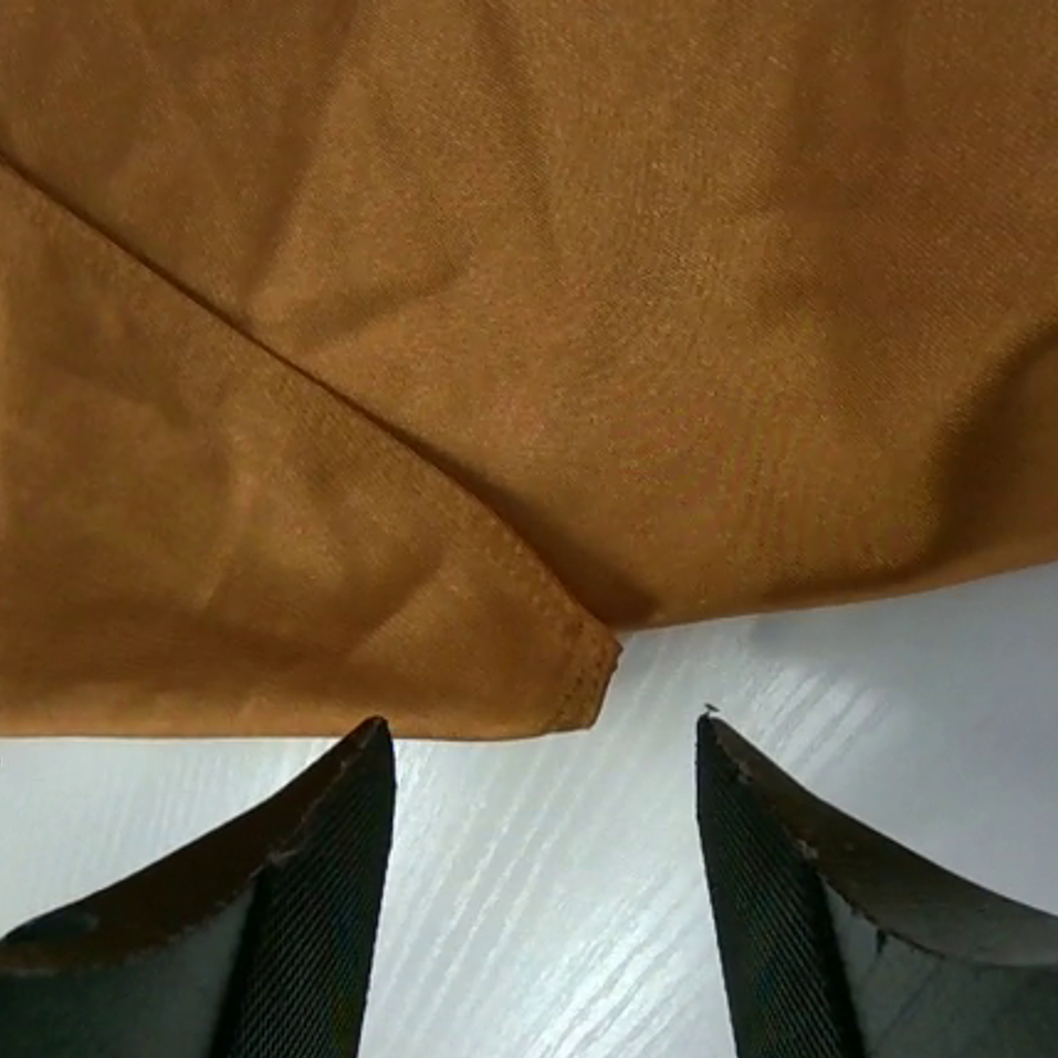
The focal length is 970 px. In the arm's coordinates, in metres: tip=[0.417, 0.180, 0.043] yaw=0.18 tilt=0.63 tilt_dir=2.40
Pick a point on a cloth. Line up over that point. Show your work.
Cloth: pixel (258, 364)
Going straight down, the gripper lands at: (606, 658)
Error right in the image: about -0.072 m
Error up in the image: about 0.048 m
Image right, in the arm's axes = (cos(yaw), sin(yaw)) = (cos(0.18), sin(0.18)) = (0.984, 0.179)
Image up, in the arm's axes = (-sin(yaw), cos(yaw)) = (-0.179, 0.984)
Move = error right * image right + error up * image up = -0.072 * (0.984, 0.179) + 0.048 * (-0.179, 0.984) = (-0.079, 0.034) m
Target = tip + move = (0.417, 0.180) + (-0.079, 0.034) = (0.338, 0.214) m
Length of the move = sqrt((-0.079)^2 + 0.034^2) = 0.086 m
Lined up already (within 0.02 m)? 0.086 >= 0.02, so no
